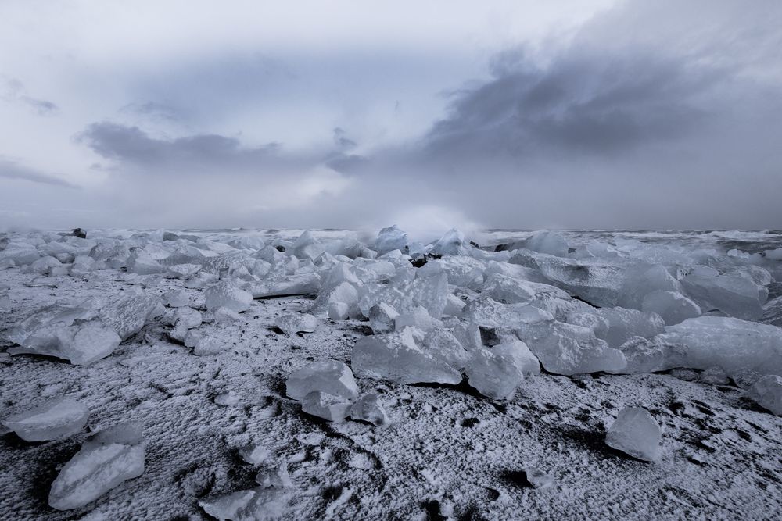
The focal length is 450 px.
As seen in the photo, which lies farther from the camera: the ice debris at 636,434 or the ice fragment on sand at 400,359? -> the ice fragment on sand
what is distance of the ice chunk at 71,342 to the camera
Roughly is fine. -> 3.1 m
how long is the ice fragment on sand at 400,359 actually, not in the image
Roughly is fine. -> 0.8 m
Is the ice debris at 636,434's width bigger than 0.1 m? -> yep
